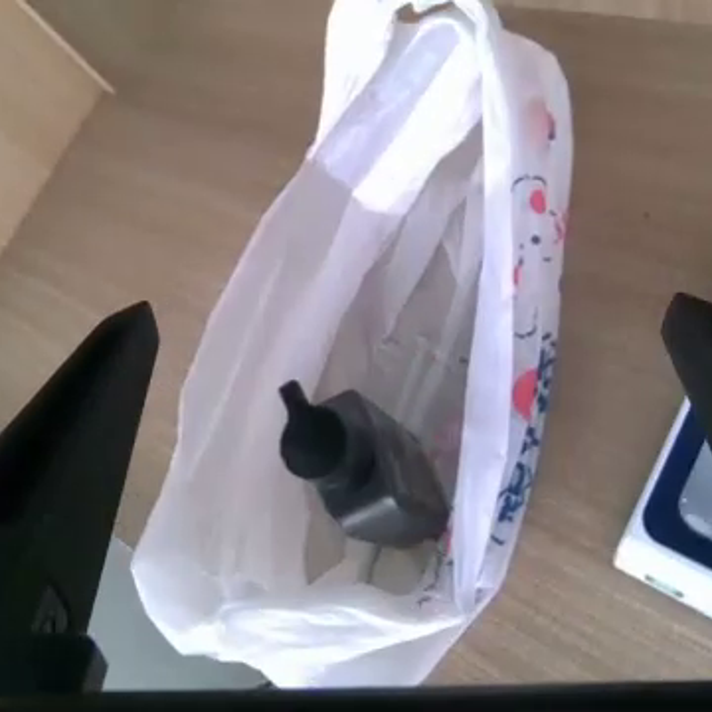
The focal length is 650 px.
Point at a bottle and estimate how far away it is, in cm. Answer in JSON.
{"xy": [364, 465], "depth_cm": 27.7}
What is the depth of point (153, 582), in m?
0.307
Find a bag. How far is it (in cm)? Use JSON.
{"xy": [378, 258], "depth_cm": 42.6}
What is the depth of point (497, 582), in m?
0.314
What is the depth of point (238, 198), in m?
0.518
